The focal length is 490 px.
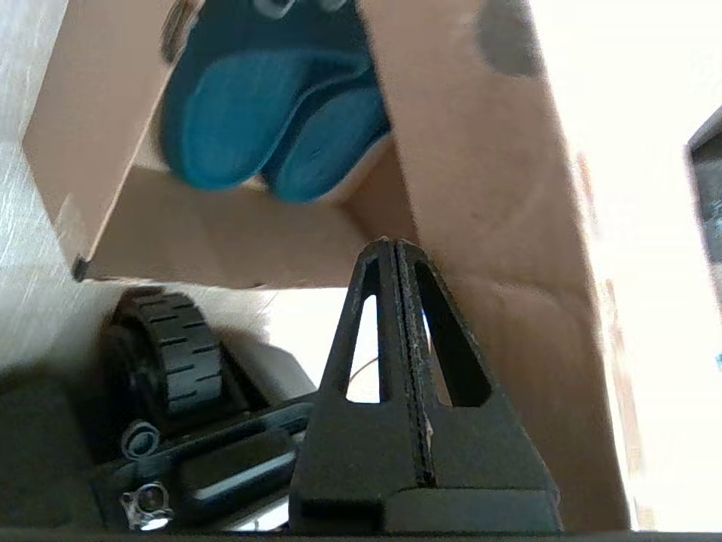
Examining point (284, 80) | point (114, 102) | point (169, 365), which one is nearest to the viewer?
point (114, 102)

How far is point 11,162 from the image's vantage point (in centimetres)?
31.0

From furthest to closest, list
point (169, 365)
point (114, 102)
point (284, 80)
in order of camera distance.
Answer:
point (169, 365) → point (284, 80) → point (114, 102)

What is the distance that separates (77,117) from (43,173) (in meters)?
0.057

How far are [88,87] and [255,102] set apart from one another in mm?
116

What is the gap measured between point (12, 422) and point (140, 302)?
0.140 metres

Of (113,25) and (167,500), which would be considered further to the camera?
(167,500)

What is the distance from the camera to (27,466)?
1.212ft

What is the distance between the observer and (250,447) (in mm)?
381

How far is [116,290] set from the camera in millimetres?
438

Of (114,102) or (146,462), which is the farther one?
(146,462)

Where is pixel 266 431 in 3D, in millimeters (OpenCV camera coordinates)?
(-80, 134, 406)

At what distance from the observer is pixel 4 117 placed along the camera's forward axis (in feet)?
0.940

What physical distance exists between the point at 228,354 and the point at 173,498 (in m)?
0.208

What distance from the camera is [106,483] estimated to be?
0.332m

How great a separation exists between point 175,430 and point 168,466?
0.163ft

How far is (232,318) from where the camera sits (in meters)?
0.608

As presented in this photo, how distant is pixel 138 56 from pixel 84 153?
65mm

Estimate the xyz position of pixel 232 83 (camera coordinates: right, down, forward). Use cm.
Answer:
(-8.2, -11.9, 30.9)

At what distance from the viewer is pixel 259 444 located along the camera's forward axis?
386 millimetres

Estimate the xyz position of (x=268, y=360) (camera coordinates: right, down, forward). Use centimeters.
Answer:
(-11.5, 11.0, 59.6)

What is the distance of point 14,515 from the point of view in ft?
1.092

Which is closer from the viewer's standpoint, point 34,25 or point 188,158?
point 34,25
